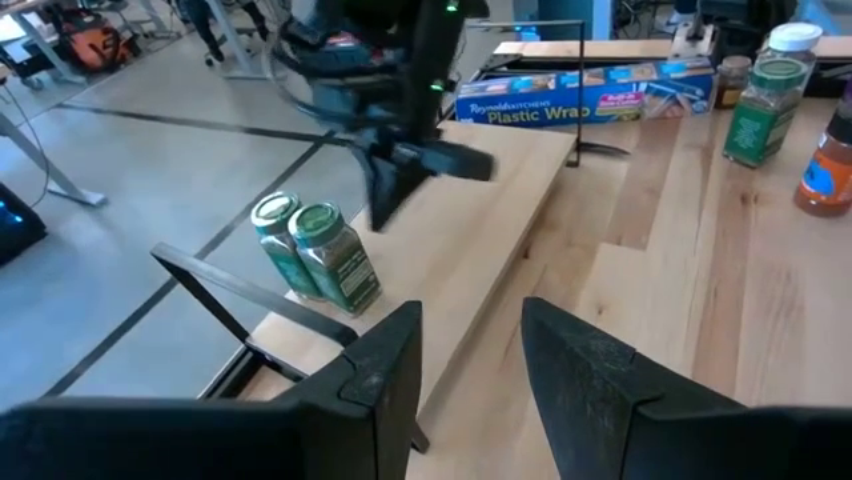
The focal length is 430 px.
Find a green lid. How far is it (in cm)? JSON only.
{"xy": [317, 224], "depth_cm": 34.6}
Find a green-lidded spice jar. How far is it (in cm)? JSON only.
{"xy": [770, 99], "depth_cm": 43.4}
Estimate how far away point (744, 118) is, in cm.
46.6
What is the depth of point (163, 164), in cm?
280.7
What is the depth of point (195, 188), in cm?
249.4
